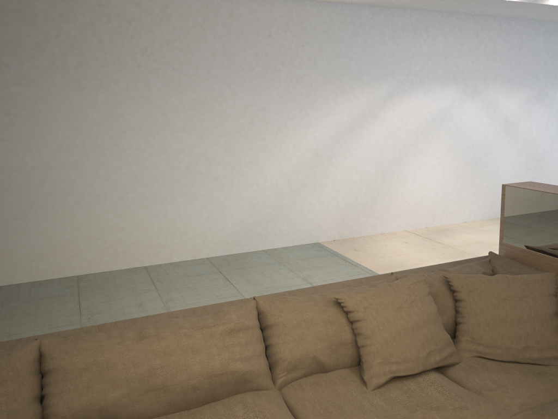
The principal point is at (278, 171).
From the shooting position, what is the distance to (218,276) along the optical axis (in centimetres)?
417

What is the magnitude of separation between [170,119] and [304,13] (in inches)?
67.7

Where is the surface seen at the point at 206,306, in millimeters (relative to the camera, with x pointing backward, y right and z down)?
(-1999, -300, 561)

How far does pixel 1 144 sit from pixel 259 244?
2482 millimetres

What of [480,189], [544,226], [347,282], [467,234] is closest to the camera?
[347,282]

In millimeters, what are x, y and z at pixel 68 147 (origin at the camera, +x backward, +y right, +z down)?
(-4098, -1791, -208)

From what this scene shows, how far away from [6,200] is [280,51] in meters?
2.79

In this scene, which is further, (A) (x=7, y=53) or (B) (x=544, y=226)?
(A) (x=7, y=53)

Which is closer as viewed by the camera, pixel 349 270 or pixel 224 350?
pixel 224 350

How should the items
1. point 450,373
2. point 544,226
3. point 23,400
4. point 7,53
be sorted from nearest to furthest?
point 23,400 < point 450,373 < point 544,226 < point 7,53

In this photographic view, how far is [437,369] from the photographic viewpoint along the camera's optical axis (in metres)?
2.00

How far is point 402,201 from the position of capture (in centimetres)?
559

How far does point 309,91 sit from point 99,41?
2039mm

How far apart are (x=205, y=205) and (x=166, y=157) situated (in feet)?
1.97

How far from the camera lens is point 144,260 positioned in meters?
4.47

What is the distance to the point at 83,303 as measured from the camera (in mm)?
3627

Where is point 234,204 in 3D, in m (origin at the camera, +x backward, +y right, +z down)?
(-4.76, -0.44, 0.32)

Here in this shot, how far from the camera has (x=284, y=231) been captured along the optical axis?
5017 millimetres

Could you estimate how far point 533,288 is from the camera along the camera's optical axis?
6.72 feet

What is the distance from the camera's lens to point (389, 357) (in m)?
1.84

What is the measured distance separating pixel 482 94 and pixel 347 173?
2088 mm

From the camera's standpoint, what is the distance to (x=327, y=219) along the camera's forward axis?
205 inches

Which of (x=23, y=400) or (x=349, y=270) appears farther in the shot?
(x=349, y=270)
